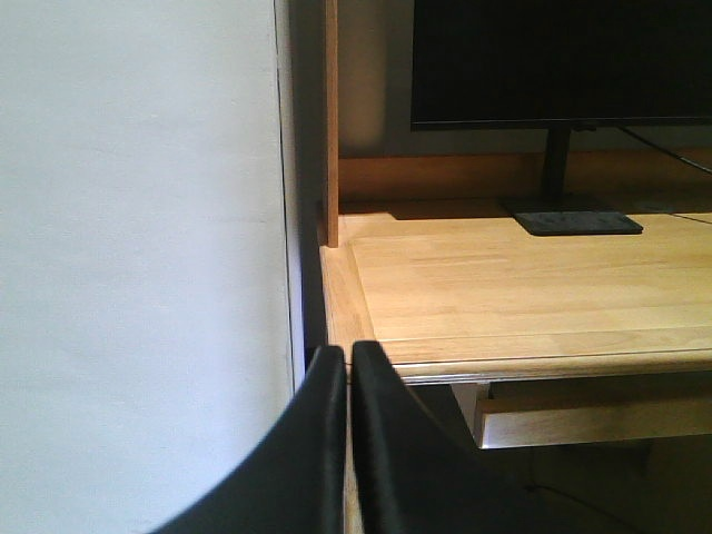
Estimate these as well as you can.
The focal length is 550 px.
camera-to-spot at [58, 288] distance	785 millimetres
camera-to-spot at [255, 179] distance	751 millimetres
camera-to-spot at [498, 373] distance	526 millimetres
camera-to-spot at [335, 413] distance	88 millimetres
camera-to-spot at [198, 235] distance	773 millimetres
